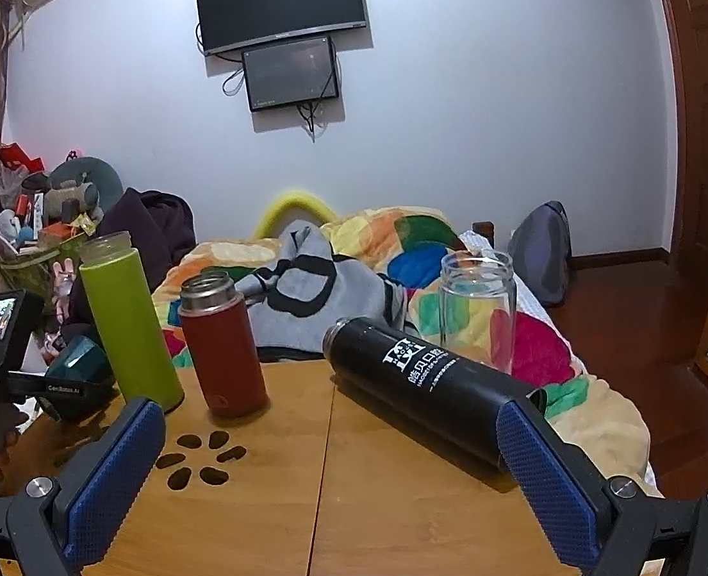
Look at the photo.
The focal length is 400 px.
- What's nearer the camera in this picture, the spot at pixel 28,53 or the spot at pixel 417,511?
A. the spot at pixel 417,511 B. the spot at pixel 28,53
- A.
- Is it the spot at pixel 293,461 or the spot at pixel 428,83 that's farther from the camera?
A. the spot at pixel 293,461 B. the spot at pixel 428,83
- B.
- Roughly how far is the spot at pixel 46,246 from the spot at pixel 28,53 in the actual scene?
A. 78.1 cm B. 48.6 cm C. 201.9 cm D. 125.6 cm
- D.
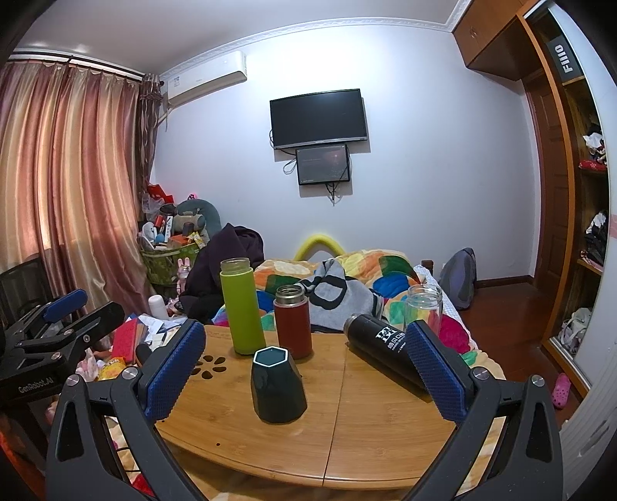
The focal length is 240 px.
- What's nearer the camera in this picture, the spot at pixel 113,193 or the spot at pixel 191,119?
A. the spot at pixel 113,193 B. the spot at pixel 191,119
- A.
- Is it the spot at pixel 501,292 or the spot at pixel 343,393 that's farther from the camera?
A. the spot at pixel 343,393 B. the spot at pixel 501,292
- B.
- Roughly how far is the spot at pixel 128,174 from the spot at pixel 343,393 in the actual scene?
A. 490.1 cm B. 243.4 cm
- B.
